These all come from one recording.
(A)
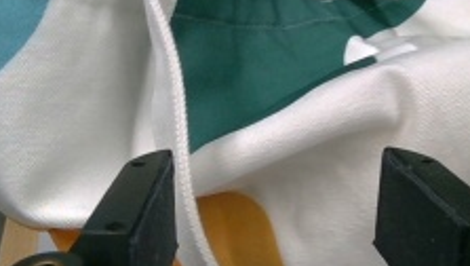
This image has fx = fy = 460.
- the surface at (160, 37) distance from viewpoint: 0.123 m.
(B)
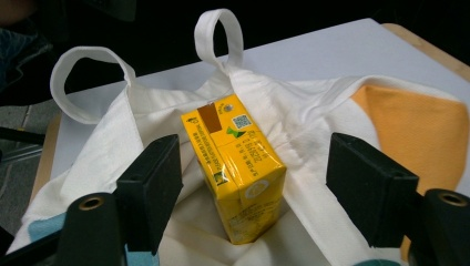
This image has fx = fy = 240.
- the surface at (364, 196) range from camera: 0.076 m.
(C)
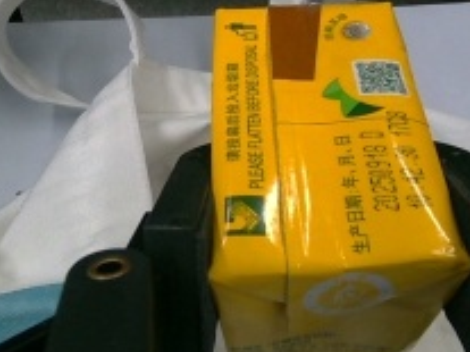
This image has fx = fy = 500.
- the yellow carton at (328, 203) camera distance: 0.072 m.
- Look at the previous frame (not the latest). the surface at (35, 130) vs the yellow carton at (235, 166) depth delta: 1.134 m.
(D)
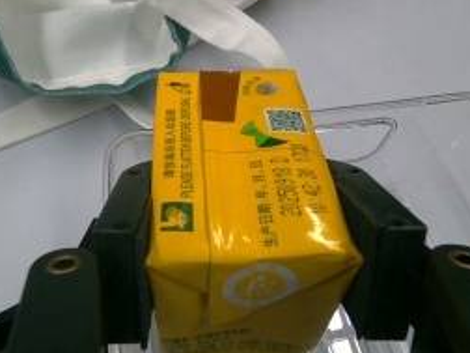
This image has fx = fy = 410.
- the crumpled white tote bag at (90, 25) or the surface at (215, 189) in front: The surface at (215, 189).
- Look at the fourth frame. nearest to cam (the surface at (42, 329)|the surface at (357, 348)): The surface at (42, 329).
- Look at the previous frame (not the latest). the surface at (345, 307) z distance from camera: 0.077 m.
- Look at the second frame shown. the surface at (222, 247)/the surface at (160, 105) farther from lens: The surface at (160, 105).
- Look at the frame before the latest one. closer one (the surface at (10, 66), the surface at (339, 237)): The surface at (339, 237).
